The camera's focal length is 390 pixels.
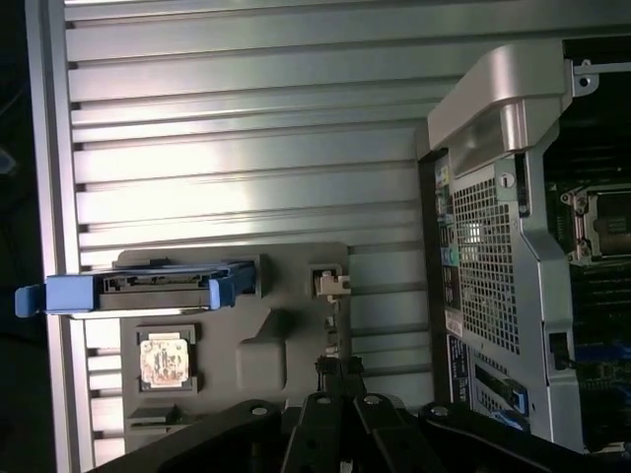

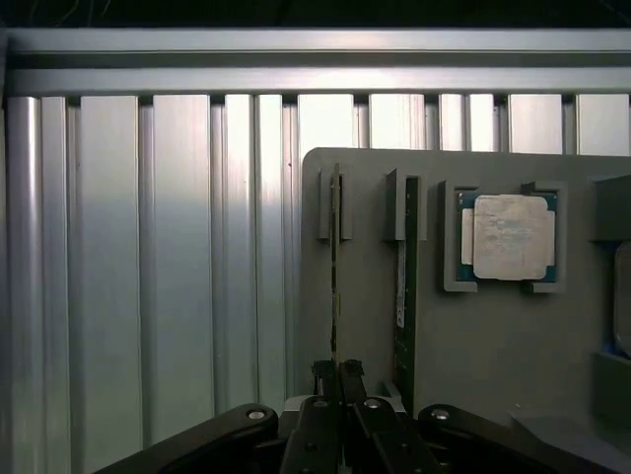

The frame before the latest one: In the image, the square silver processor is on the left.
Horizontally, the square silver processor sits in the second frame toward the right.
